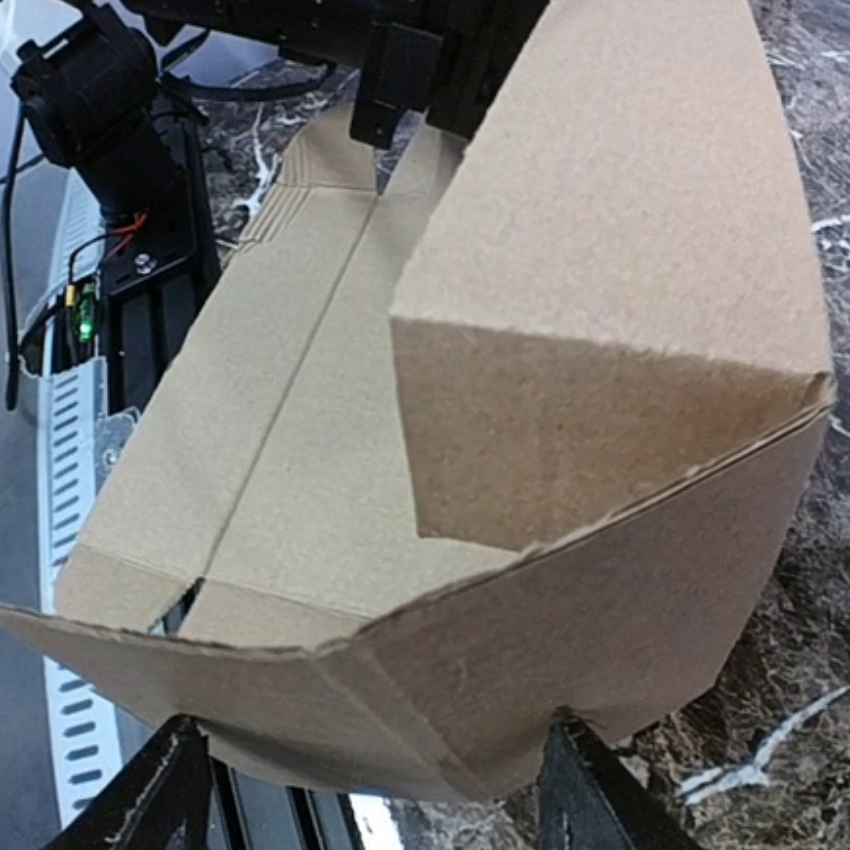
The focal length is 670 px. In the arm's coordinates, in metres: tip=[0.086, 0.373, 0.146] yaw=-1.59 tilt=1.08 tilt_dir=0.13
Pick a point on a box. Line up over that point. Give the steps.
Box: pixel (495, 507)
Where the gripper would land: (376, 751)
Offset right in the image ~ 0.023 m
Offset up in the image ~ 0.027 m
Image right, in the arm's axes = (cos(yaw), sin(yaw)) = (cos(-1.59), sin(-1.59)) = (-0.019, -1.000)
Image up, in the arm's axes = (-sin(yaw), cos(yaw)) = (1.000, -0.019)
Move = offset right * image right + offset up * image up = 0.023 * (-0.019, -1.000) + 0.027 * (1.000, -0.019) = (0.027, -0.024) m
New position = tip + move = (0.086, 0.373) + (0.027, -0.024) = (0.113, 0.349) m
Length of the move = sqrt(0.027**2 + (-0.024)**2) = 0.036 m
Lined up before the move (within 0.02 m)? 0.036 >= 0.02, so no
